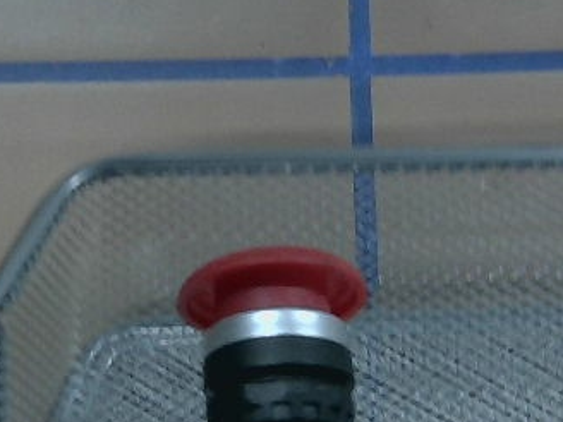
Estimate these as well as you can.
[request] Length of the straight line joining the surface at x=385, y=127 and the surface at x=344, y=54?
[reply] 1.6 inches
[request] Length of the straight line joining the surface at x=381, y=81 and the surface at x=160, y=96?
[reply] 4.1 inches
[request] Length of the straight line joining the surface at x=311, y=40 and the surface at x=531, y=141?
[reply] 4.5 inches
[request] Does the surface at x=381, y=81 sit beyond the 9 inches mark from the camera? Answer yes or no.
[reply] Yes
[request] How far does the camera sit from the surface at x=311, y=40?
[reply] 14.8 inches
[request] What's the range from the camera to the surface at x=160, y=96?
[reply] 14.4 inches
